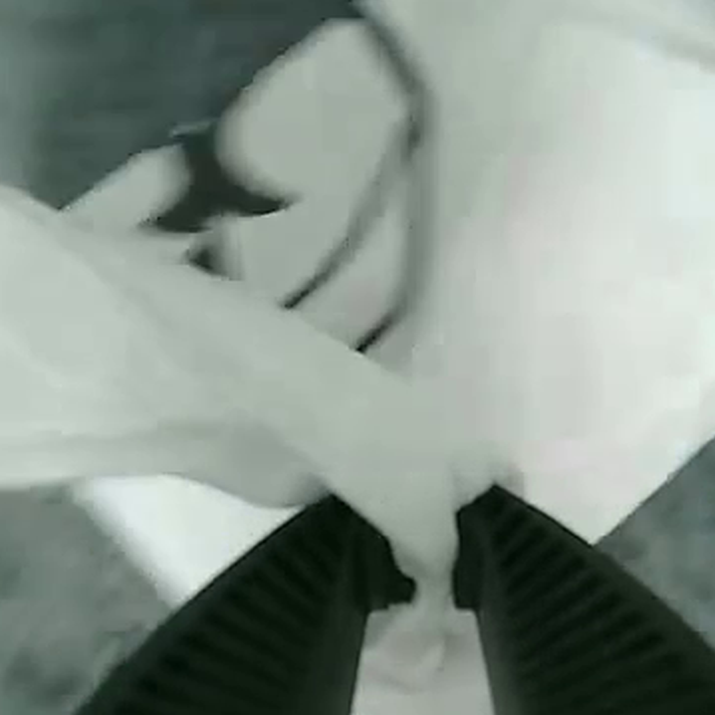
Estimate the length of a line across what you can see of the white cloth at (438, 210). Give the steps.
Actual span ≈ 13.2 cm
Edges: (326, 28), (626, 515)
Span in the image = √((626 − 326)² + (515 − 28)²) = 572 px
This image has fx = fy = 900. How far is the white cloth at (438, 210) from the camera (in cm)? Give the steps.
Distance = focal length × actual span ÷ span in the image = 900 × 13.2 ÷ 572 = 20.8 cm
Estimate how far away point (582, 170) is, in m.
0.200
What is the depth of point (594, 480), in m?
0.210
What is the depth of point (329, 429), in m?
0.124
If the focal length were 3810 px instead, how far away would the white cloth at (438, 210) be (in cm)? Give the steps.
Distance = focal length × actual span ÷ span in the image = 3810 × 13.2 ÷ 572 = 87.9 cm
